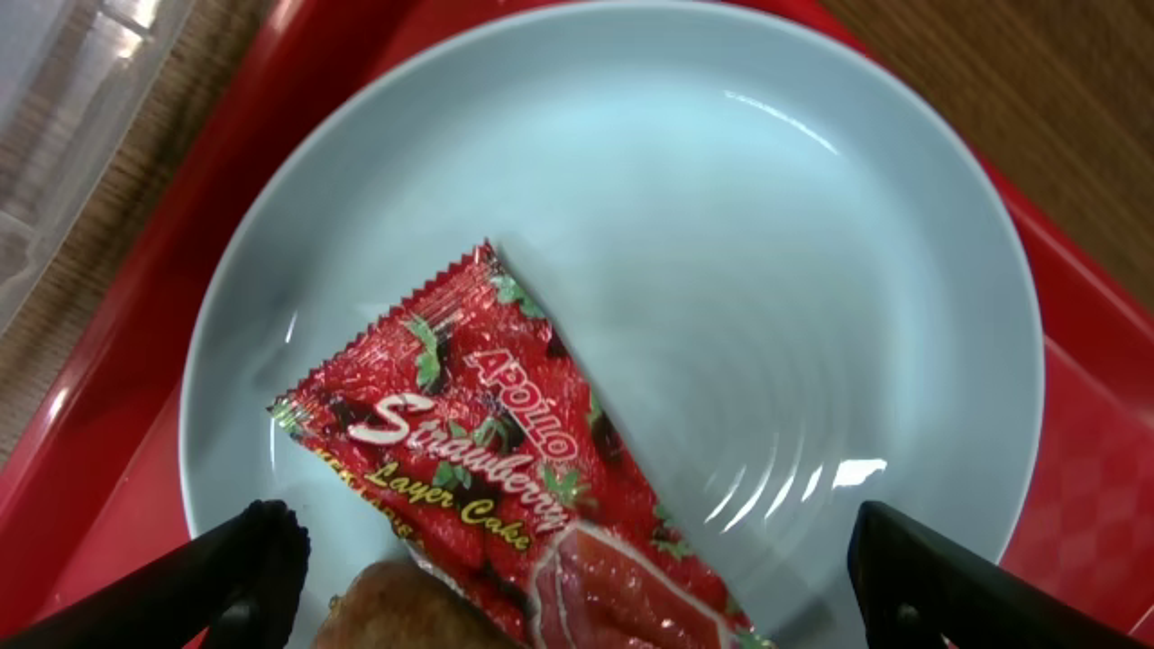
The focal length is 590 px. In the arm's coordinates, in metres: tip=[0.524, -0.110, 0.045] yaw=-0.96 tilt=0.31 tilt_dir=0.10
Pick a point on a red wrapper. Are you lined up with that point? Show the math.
Red wrapper: pixel (451, 415)
Spot straight below the gripper: (551, 455)
Offset right in the picture ≈ -0.021 m
Offset up in the picture ≈ 0.010 m
Picture right, in the arm's axes = (cos(yaw), sin(yaw)) = (cos(-0.96), sin(-0.96)) = (0.574, -0.819)
Picture up, in the arm's axes = (-sin(yaw), cos(yaw)) = (0.819, 0.574)
Move = offset right × picture right + offset up × picture up = -0.021 × (0.574, -0.819) + 0.010 × (0.819, 0.574) = (-0.004, 0.023) m
New position = tip + move = (0.524, -0.110) + (-0.004, 0.023) = (0.520, -0.087) m
Distance to move = √((-0.004)² + 0.023²) = 0.023 m
Lined up (within 0.02 m)? 0.023 ≥ 0.02, so no
